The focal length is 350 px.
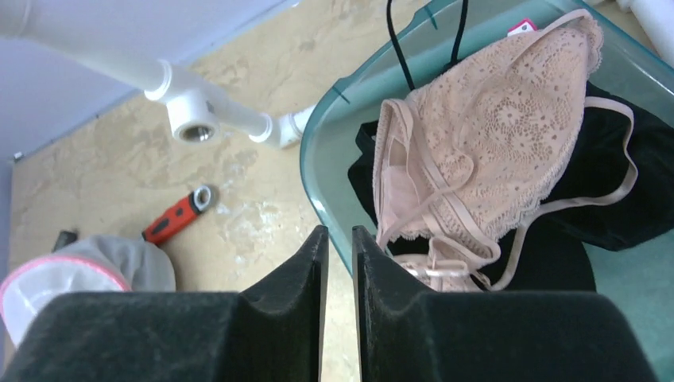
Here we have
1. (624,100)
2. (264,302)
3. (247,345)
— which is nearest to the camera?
(247,345)

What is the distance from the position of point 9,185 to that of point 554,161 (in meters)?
0.984

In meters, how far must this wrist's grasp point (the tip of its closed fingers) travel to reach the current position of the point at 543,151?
0.152

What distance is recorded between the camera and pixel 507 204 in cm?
22.7

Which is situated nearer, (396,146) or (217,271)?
(396,146)

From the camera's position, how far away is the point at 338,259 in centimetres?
37.4

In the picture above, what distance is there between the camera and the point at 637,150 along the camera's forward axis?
22.3cm

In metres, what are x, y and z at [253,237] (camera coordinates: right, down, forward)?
(-0.110, 0.050, 0.425)

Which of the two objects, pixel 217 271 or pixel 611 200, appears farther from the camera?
pixel 217 271

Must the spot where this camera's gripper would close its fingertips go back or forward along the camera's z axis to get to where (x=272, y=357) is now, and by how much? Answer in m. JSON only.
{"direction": "back", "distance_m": 0.100}

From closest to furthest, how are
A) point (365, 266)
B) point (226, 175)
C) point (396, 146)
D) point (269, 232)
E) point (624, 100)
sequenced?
point (365, 266) < point (624, 100) < point (396, 146) < point (269, 232) < point (226, 175)

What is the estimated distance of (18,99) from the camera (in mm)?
561

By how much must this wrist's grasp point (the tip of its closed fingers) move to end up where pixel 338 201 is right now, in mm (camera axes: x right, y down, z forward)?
(-2, -11, 155)

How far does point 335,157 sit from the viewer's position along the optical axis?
1.061ft

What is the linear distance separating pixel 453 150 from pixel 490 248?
84 mm

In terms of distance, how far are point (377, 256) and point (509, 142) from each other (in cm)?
17.7

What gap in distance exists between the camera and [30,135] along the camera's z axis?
0.656 m

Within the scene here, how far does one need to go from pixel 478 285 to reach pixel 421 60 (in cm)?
19.3

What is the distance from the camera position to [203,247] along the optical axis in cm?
45.5

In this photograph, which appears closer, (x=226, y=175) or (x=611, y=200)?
(x=611, y=200)

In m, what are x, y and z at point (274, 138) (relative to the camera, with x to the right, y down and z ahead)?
(-0.077, -0.065, 0.389)

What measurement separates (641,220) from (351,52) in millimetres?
320

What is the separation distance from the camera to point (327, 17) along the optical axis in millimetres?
430

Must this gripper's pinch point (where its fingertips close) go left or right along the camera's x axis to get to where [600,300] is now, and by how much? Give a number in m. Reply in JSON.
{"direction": "right", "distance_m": 0.028}

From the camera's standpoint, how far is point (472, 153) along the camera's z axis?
261 mm

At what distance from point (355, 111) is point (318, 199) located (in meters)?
0.091

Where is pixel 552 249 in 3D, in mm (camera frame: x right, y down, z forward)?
(155, 39, 253)
